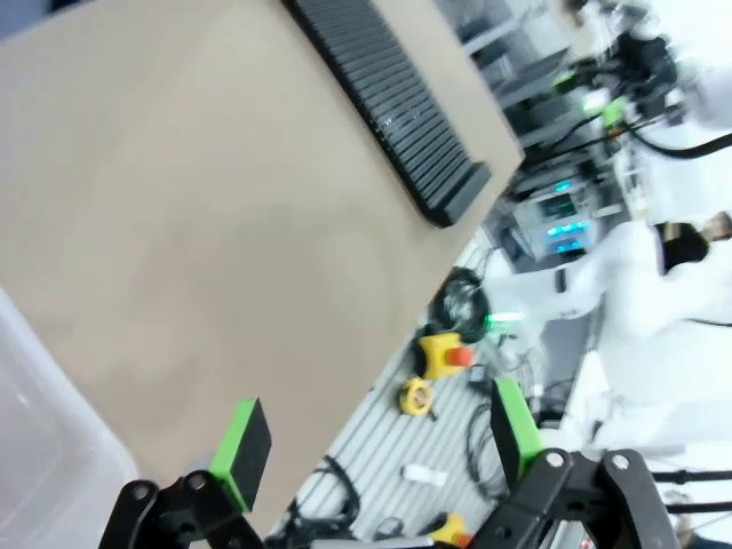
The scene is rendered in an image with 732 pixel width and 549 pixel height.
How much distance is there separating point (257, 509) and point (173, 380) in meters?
0.168

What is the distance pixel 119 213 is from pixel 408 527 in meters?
0.721

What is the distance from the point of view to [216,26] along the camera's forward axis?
1.425ft

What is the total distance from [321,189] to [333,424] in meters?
0.290

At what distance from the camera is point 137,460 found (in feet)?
1.045

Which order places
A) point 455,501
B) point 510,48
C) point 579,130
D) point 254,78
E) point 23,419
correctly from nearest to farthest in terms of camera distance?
point 23,419, point 254,78, point 455,501, point 579,130, point 510,48

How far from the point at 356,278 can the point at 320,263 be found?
5.6cm

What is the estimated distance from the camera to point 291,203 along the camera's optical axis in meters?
0.480

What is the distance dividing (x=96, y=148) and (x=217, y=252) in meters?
0.169

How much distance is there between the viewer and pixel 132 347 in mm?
337

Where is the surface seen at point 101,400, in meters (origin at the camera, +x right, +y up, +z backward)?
(-0.238, -0.108, -0.308)

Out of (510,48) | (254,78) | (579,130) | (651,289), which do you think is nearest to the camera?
(254,78)

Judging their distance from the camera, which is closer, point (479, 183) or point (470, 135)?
point (479, 183)

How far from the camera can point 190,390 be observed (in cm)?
36.9

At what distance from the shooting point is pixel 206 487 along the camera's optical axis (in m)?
0.096

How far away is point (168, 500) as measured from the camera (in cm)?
9.2

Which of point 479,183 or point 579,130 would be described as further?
point 579,130

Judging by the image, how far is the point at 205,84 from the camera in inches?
16.55

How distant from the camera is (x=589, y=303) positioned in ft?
2.519

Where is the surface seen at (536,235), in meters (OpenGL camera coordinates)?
(1.190, 0.318, -2.718)

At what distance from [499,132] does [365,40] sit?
40.4cm

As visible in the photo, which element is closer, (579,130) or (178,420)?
(178,420)

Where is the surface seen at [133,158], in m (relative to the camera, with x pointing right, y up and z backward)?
(-0.234, 0.123, -0.359)
